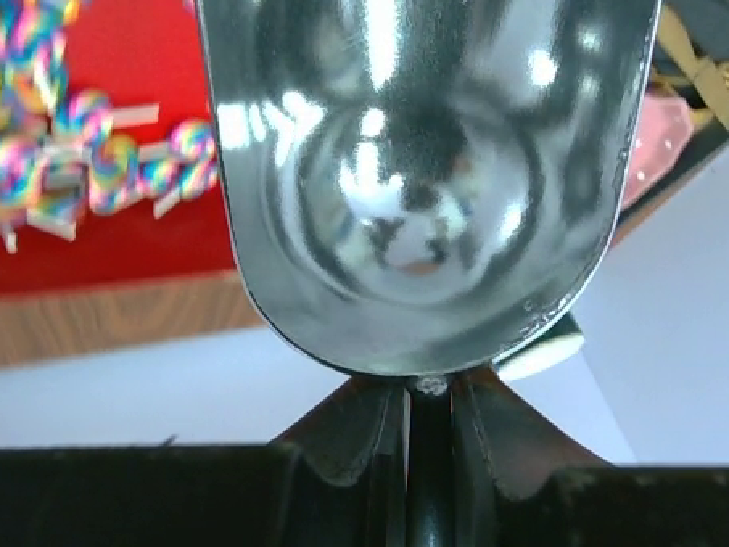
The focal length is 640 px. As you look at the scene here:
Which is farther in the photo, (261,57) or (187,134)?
(187,134)

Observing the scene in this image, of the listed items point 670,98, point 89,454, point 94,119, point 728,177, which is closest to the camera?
point 89,454

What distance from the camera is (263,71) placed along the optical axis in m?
0.099

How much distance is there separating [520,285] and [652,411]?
67.2cm

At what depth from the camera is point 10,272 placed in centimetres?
30.2

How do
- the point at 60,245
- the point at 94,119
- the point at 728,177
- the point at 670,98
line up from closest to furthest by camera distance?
1. the point at 94,119
2. the point at 60,245
3. the point at 670,98
4. the point at 728,177

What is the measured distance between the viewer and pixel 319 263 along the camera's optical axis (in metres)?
0.106

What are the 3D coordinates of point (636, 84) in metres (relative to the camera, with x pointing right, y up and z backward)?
(0.041, 0.029, -0.091)

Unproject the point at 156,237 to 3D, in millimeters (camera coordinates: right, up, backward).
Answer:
(-108, 19, -346)

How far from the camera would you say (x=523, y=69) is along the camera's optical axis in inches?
3.69

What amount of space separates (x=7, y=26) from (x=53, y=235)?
0.364ft

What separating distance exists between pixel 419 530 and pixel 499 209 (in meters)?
0.052

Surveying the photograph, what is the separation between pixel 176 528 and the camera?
3.3 cm

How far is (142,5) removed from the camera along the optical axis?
0.843 feet

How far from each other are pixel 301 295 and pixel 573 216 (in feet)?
0.153

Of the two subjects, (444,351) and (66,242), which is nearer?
(444,351)

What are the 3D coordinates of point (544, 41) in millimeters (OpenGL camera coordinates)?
(27, 35, -91)

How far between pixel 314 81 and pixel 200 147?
0.248 m

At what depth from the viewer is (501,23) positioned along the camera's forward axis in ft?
0.297

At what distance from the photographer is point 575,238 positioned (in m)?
0.101

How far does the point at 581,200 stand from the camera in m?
0.099

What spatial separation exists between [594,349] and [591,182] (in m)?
0.713

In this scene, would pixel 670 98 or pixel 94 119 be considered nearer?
pixel 94 119
